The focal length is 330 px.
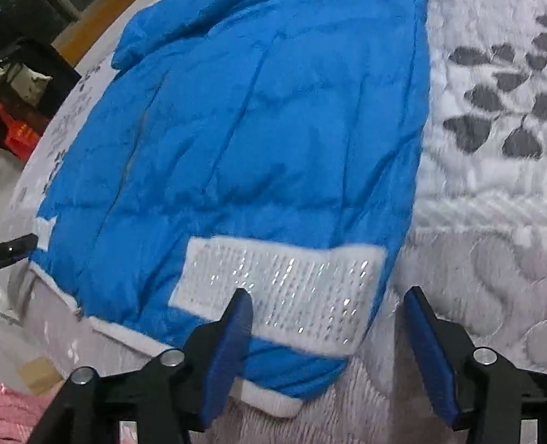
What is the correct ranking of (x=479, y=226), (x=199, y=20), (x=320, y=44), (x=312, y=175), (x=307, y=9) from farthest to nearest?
(x=199, y=20)
(x=307, y=9)
(x=320, y=44)
(x=312, y=175)
(x=479, y=226)

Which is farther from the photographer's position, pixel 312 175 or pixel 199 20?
pixel 199 20

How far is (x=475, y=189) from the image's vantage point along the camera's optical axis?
0.399 ft

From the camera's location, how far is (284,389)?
12.3cm

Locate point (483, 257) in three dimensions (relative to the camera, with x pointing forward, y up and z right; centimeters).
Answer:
(10.9, -1.5, 8.2)

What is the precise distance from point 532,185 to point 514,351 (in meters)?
0.071

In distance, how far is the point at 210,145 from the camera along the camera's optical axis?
18.8 centimetres

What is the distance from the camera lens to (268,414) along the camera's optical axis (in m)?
0.129

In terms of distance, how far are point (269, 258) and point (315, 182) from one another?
0.040 meters

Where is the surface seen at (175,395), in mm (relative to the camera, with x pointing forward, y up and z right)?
(70, -42, -26)

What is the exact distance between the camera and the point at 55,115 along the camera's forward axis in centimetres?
75.9

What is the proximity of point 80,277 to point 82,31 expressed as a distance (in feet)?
6.540

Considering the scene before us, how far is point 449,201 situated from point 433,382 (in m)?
0.082

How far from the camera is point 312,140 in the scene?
0.153 m

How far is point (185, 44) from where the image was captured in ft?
1.028

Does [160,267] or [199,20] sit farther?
[199,20]

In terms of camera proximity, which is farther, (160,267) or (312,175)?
(160,267)

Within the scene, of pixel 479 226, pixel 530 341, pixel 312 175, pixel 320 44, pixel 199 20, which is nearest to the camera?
pixel 530 341

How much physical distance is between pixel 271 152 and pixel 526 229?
125mm

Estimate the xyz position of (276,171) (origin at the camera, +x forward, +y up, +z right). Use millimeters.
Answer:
(157, 24, 1)

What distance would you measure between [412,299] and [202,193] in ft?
0.407

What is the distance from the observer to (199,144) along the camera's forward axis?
19.3cm

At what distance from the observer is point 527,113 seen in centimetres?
11.9
